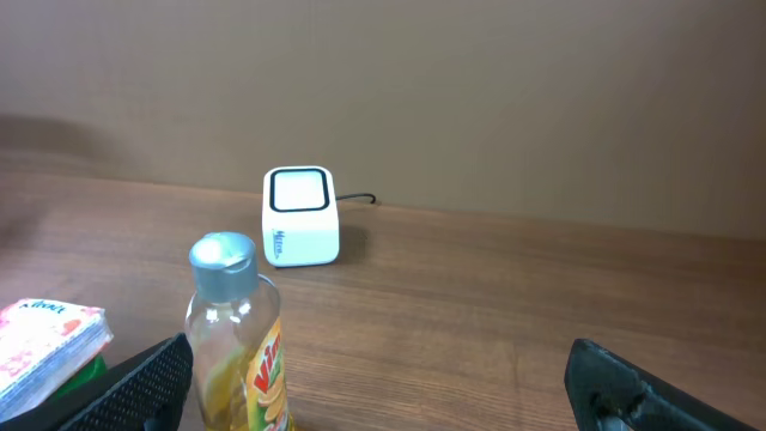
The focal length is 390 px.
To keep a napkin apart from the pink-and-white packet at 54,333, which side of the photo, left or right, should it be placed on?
right
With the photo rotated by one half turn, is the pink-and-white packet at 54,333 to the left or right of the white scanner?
right
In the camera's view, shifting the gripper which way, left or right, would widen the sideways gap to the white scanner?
right
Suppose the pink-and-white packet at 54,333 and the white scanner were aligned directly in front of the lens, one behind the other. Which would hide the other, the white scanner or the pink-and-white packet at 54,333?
the pink-and-white packet
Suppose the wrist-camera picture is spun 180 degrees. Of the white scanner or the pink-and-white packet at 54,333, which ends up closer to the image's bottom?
the white scanner
